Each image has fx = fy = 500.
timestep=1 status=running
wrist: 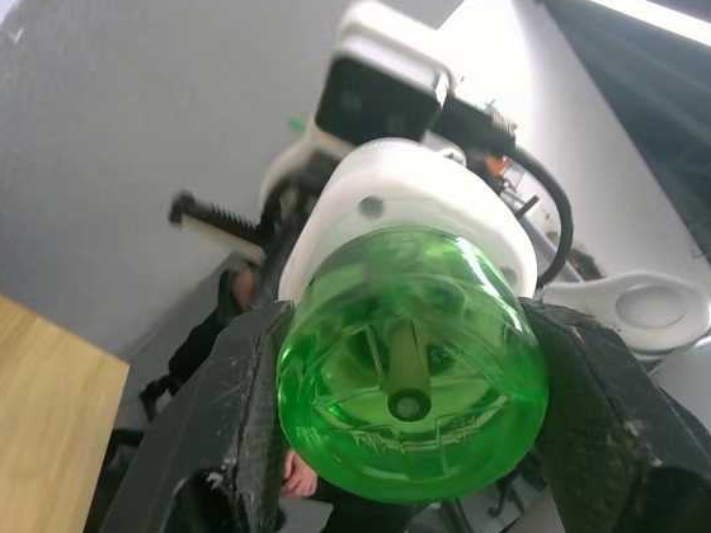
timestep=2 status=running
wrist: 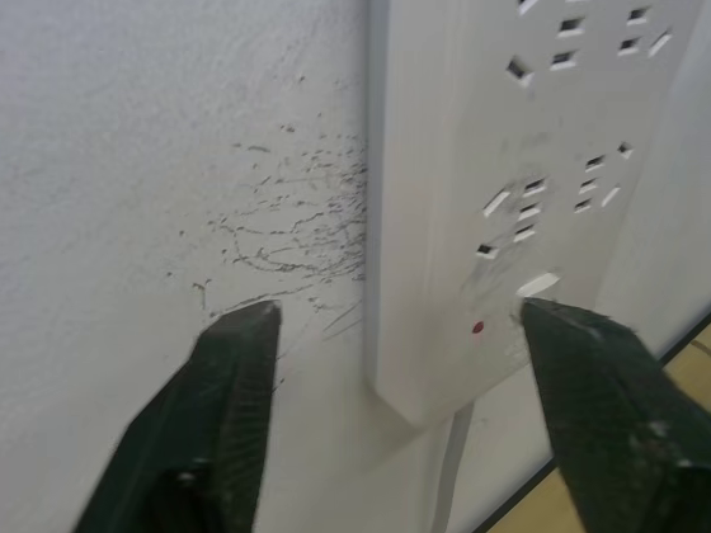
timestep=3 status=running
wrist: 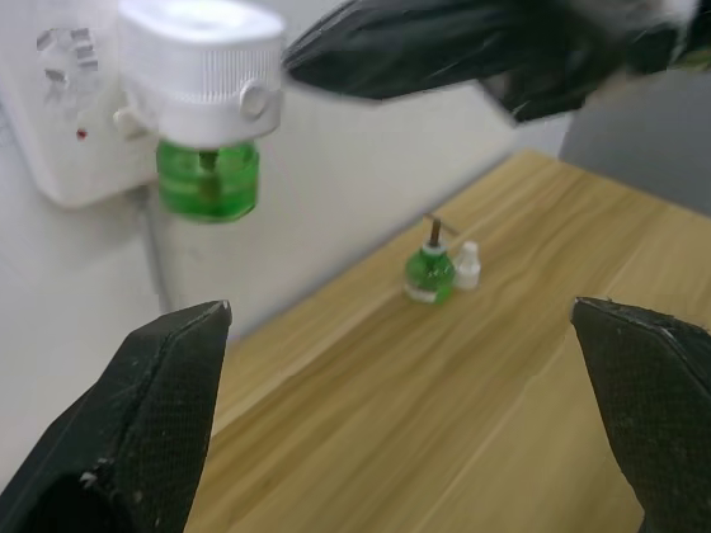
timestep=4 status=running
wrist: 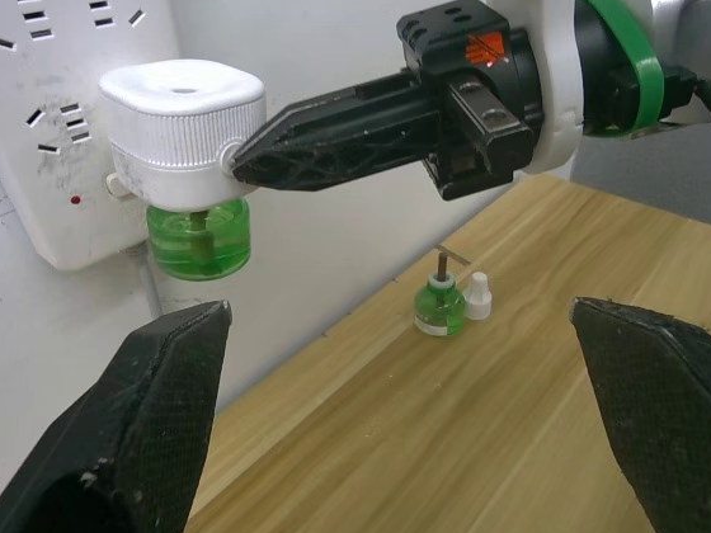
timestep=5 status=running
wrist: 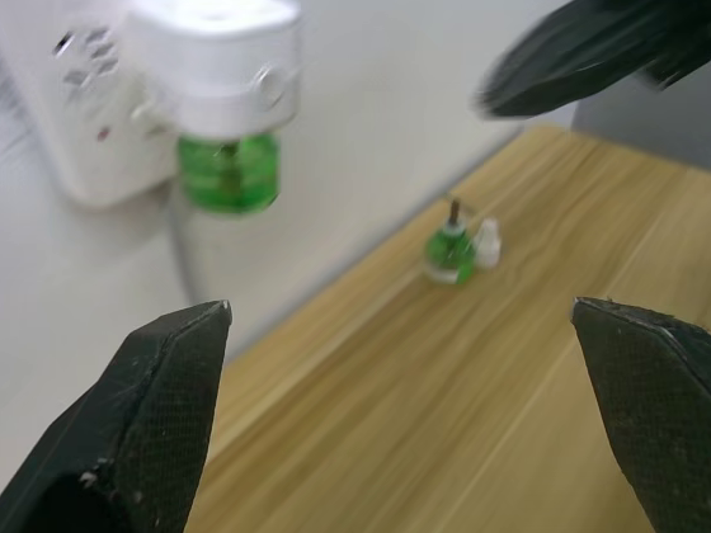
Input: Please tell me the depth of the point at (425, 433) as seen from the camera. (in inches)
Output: 12.8
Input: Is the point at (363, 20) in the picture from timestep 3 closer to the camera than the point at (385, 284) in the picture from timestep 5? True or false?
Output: True.
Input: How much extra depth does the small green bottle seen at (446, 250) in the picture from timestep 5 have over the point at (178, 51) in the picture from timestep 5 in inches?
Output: 10.2
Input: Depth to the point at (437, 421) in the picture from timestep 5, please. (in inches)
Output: 13.1
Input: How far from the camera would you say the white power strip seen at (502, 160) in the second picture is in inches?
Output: 4.3
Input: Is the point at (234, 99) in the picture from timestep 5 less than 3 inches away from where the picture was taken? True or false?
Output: False.
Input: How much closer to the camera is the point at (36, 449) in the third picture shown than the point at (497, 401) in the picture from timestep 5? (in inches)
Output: 11.0
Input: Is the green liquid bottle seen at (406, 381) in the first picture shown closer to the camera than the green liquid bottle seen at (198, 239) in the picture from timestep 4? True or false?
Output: True.
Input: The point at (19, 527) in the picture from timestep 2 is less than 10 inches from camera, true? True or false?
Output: True.
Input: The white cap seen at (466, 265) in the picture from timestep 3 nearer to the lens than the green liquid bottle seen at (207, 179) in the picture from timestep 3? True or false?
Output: False.
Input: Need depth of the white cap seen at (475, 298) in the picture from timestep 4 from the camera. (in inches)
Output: 17.2
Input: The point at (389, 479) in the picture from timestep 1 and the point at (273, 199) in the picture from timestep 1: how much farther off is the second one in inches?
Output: 4.4
